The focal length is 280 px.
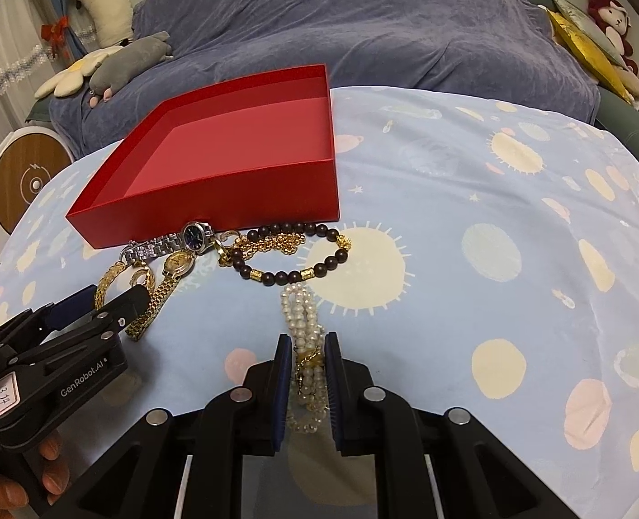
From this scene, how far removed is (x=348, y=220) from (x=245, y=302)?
0.287 ft

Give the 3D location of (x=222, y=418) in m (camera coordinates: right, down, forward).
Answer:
(-0.025, 0.041, 0.061)

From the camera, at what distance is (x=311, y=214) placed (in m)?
0.185

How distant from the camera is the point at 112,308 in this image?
12.5 centimetres

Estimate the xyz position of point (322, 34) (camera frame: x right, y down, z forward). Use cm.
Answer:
(2.0, -70.9, 66.4)

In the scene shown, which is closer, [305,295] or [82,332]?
[82,332]

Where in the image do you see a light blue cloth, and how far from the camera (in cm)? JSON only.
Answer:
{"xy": [487, 246], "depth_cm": 16.4}

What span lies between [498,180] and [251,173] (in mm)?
200

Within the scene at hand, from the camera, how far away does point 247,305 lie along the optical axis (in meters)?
0.158

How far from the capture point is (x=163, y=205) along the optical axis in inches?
7.00

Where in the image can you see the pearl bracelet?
(301,315)

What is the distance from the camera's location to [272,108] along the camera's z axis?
0.326 m

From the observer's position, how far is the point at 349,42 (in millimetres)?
618

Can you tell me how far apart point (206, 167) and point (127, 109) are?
88.4 centimetres

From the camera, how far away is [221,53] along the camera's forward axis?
74.9 cm

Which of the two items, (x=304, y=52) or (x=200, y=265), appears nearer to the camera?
(x=200, y=265)

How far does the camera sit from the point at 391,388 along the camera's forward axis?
0.396 feet

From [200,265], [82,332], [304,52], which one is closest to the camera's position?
[82,332]

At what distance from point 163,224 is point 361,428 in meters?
0.198
